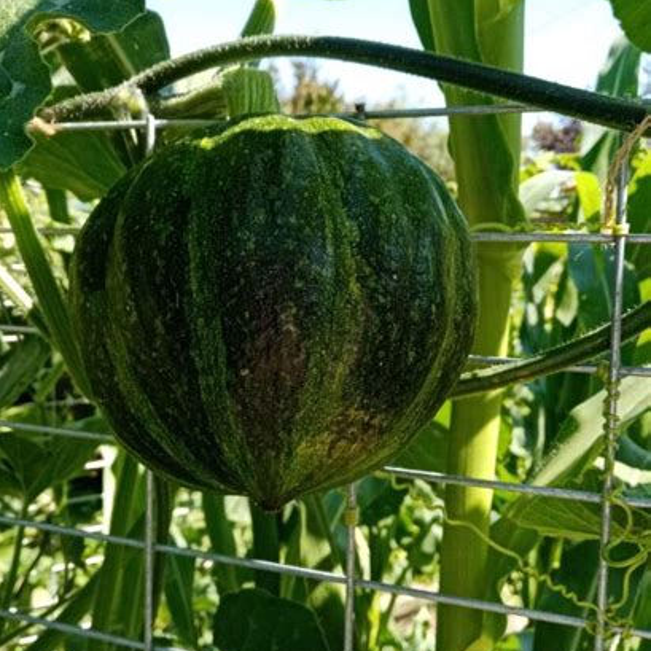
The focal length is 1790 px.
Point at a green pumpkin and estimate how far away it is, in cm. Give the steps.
Position in the image: (272, 306)
Opposite edges: (88, 376), (467, 229)
Apparent span = √((467 − 88)² + (376 − 229)²) = 407 px
Actual span ≈ 19.3 cm
Distance from the camera = focal length × actual span ÷ apparent span = 1790 × 19.3 ÷ 407 = 84.9 cm
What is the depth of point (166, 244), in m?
0.853
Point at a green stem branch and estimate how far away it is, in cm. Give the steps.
Position in the image: (40, 274)
Opposite edges: (2, 171), (86, 393)
Apparent span = √((86 − 2)² + (393 − 171)²) = 237 px
Actual span ≈ 13.3 cm
Distance from the camera = focal length × actual span ÷ apparent span = 1790 × 13.3 ÷ 237 = 100.5 cm
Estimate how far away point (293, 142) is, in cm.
86.0
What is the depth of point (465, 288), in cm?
88.2
